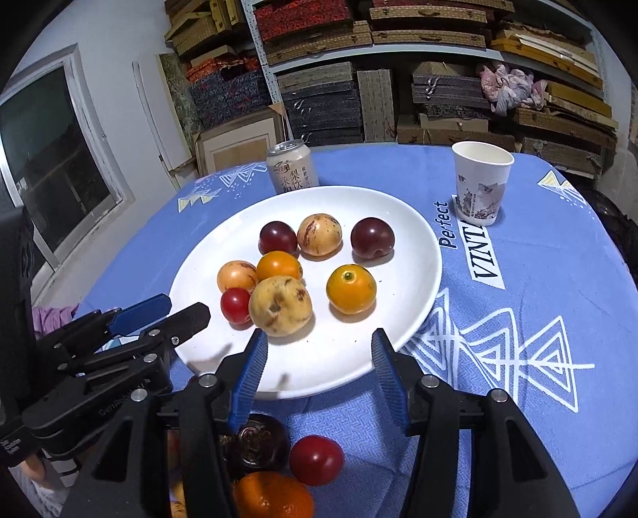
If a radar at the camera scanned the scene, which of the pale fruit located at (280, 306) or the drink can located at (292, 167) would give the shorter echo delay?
the pale fruit
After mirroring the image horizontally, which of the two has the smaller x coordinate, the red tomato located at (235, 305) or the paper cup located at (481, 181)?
the paper cup
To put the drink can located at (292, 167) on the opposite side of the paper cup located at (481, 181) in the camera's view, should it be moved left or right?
right
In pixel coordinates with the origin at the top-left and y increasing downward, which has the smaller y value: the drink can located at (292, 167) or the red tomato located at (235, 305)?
the drink can
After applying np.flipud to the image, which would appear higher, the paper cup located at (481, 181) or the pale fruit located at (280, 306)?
the pale fruit
